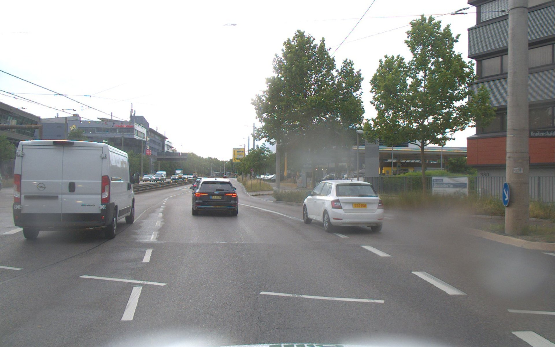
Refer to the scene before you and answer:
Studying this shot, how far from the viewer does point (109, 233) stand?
34.6ft

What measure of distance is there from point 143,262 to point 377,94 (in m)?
15.7

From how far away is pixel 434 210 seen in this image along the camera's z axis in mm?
20373

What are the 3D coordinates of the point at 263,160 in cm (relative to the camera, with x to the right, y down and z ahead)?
(-242, -132, 6200)

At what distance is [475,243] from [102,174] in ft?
28.3

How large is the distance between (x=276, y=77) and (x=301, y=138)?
499 centimetres

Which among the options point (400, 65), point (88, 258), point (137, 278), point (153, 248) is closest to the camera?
point (137, 278)

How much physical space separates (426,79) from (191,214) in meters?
11.6

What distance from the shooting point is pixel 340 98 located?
3238cm

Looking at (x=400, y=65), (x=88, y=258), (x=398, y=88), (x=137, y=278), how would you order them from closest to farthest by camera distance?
(x=137, y=278)
(x=88, y=258)
(x=398, y=88)
(x=400, y=65)

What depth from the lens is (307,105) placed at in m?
28.4

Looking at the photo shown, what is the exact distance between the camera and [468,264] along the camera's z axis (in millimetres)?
8397

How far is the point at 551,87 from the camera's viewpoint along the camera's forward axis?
30561 mm

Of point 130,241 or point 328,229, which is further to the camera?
point 328,229

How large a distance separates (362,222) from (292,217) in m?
5.67

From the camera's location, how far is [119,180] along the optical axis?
11791 millimetres

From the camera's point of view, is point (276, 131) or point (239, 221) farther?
point (276, 131)

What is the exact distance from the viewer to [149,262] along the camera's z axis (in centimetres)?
849

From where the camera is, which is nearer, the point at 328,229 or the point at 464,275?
the point at 464,275

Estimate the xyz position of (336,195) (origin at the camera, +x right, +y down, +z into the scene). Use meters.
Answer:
(1.52, 0.65, 12.95)

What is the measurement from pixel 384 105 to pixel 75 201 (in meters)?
15.6

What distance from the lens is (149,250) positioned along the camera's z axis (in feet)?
32.1

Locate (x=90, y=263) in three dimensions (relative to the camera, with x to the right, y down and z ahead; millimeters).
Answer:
(-3424, 1585, 8365)
